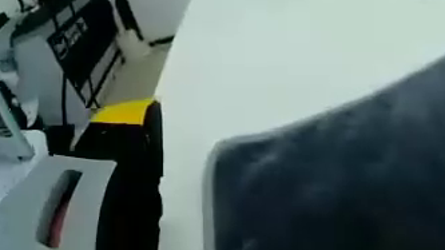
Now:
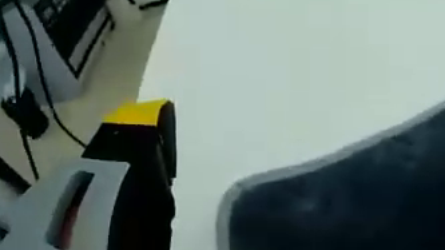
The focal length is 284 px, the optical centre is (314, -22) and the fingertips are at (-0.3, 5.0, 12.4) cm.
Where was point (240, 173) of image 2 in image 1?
[222, 137]
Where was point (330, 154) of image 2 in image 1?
[287, 125]
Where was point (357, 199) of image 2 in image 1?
[307, 156]
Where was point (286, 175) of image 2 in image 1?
[256, 139]
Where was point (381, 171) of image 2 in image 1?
[328, 137]
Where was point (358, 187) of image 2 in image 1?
[307, 146]
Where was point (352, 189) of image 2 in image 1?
[302, 149]
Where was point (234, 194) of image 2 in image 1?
[219, 150]
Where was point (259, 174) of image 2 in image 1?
[238, 136]
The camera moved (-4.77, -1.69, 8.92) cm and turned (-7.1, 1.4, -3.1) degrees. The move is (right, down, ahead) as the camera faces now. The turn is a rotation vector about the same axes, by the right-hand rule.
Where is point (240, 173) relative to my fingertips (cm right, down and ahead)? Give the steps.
Match in image 1: (222, 137)
Lens distortion: too large to triangulate
Estimated depth ≈ 17.3 cm
Right of the camera ≈ -5.6 cm
Down from the camera ≈ 14.8 cm
Offset = (right, down, depth) - fingertips = (-5.6, 14.8, 17.3) - (-0.3, 5.0, 12.4) = (-5.3, 9.8, 4.9) cm
Would closing now pinch that exact spot? no
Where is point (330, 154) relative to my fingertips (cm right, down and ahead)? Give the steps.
Match in image 1: (287, 125)
Lens distortion: too large to triangulate
Estimated depth ≈ 17.5 cm
Right of the camera ≈ 1.2 cm
Down from the camera ≈ 12.6 cm
Offset = (right, down, depth) - fingertips = (1.2, 12.6, 17.5) - (-0.3, 5.0, 12.4) = (1.5, 7.6, 5.1) cm
Would closing now pinch that exact spot? no
